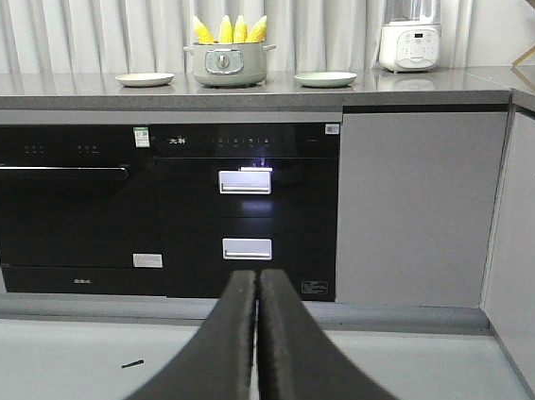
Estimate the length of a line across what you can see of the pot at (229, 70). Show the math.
Actual span ≈ 12.6 cm
Endpoints: (229, 43), (229, 86)
Span in the image = 86 − 43 = 43 px
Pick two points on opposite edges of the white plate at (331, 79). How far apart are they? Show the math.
Actual span ≈ 17.6 cm
Endpoints: (296, 79), (354, 79)
Span in the image = 354 − 296 = 58 px
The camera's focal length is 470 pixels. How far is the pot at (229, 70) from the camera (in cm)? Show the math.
Distance from the camera = focal length × actual span ÷ span in the image = 470 × 12.6 ÷ 43 = 137.7 cm
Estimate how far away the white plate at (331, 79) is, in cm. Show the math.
Distance from the camera = focal length × actual span ÷ span in the image = 470 × 17.6 ÷ 58 = 142.6 cm
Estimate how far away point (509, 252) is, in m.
1.33
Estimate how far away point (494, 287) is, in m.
1.44
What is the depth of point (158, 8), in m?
1.93
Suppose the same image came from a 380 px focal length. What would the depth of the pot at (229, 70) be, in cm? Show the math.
Distance from the camera = focal length × actual span ÷ span in the image = 380 × 12.6 ÷ 43 = 111.3 cm
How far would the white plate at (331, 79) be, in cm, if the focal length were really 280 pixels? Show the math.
Distance from the camera = focal length × actual span ÷ span in the image = 280 × 17.6 ÷ 58 = 85.0 cm
